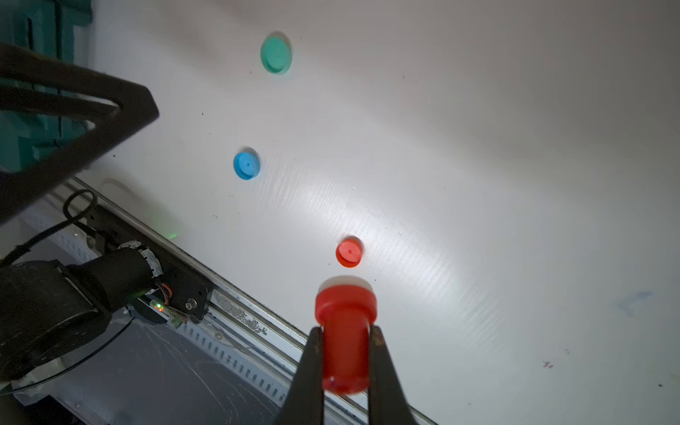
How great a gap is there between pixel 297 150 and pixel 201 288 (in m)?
0.208

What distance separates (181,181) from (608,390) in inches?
17.99

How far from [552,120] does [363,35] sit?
150 mm

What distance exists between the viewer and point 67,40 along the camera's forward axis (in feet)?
0.793

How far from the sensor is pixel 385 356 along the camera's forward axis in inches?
3.07

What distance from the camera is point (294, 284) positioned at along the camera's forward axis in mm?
266

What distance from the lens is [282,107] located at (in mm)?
215

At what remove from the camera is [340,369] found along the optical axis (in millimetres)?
81

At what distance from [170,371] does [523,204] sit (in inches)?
20.50

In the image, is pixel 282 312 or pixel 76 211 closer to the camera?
pixel 282 312

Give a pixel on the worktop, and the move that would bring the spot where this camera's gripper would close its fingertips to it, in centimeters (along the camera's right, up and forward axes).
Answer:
(479, 185), offset (10.7, 6.8, 9.7)

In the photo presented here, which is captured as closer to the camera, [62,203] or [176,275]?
[176,275]

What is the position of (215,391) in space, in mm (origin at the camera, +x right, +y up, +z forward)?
(-197, -259, 360)

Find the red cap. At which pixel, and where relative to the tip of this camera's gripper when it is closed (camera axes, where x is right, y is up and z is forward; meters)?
(349,252), offset (0.004, 0.010, 0.141)

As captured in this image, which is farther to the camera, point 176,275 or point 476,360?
point 176,275

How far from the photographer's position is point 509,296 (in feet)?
0.691

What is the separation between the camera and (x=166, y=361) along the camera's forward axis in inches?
14.64

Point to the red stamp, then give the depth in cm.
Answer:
(346,305), 9.5 cm

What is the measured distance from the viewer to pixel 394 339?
9.95 inches

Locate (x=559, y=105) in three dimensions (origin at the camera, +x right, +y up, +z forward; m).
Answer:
(0.149, 0.067, 0.166)
